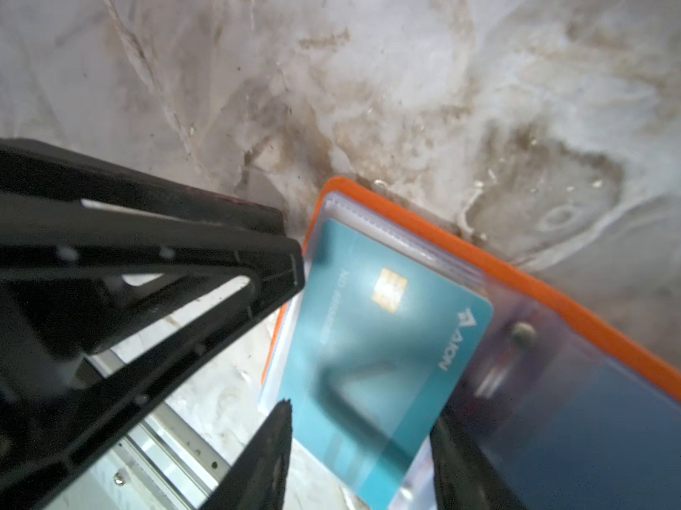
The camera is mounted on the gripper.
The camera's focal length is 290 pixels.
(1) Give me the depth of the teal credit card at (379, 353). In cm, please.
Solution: 8.7 centimetres
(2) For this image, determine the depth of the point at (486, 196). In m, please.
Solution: 0.077 metres
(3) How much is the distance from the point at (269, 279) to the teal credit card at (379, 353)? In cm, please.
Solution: 3.9 centimetres
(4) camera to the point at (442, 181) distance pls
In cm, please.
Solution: 8.2 centimetres
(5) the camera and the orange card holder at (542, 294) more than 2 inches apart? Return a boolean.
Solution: true
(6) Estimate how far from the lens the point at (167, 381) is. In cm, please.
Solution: 7.4 centimetres
